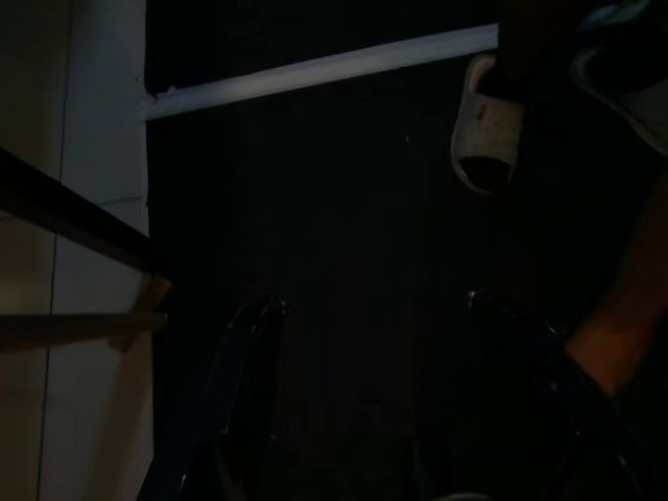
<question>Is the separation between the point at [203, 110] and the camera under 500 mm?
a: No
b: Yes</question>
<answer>a</answer>
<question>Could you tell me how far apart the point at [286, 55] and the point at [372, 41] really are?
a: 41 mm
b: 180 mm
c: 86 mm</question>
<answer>b</answer>
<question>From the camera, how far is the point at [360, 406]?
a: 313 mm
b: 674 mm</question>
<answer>b</answer>
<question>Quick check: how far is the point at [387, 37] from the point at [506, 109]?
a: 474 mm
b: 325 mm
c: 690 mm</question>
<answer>b</answer>
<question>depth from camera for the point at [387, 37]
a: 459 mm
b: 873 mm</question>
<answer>b</answer>
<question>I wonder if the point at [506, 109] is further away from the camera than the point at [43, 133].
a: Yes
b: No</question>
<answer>b</answer>
